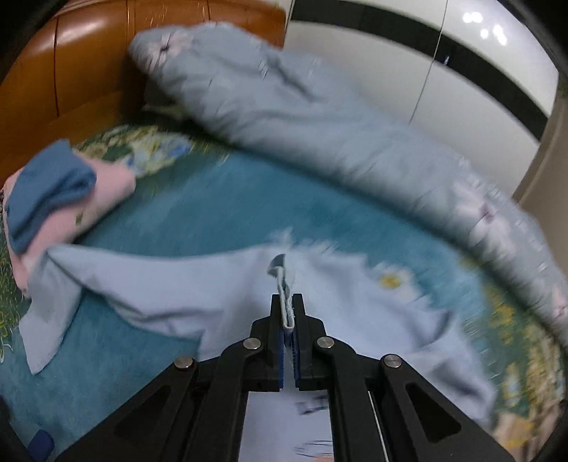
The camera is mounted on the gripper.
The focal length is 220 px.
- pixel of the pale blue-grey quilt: (320, 117)
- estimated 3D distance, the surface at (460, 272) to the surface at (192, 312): 415 millimeters
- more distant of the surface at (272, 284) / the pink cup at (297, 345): Can't see any pink cup
